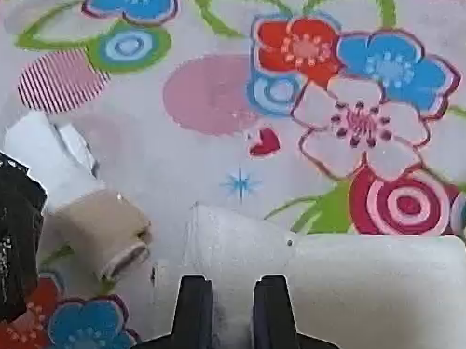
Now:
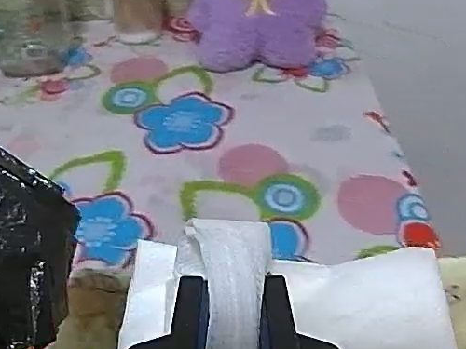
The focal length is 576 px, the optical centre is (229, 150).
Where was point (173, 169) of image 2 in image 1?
[453, 13]
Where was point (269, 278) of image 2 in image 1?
on the gripper
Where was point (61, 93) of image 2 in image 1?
out of view
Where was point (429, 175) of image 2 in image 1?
out of view
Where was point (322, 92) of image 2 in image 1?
out of view
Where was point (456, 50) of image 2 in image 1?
out of view
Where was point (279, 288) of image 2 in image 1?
on the gripper
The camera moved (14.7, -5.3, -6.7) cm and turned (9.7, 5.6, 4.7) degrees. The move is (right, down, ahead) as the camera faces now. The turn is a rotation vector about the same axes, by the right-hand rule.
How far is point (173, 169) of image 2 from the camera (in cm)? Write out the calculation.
Match in image 1: (453, 13)
Lens distortion: too large to triangulate
Depth by eye ≈ 43.9 cm
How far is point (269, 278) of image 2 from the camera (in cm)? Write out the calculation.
Match in image 1: it moves with the camera, so can't triangulate
Depth by eye ≈ 11.6 cm
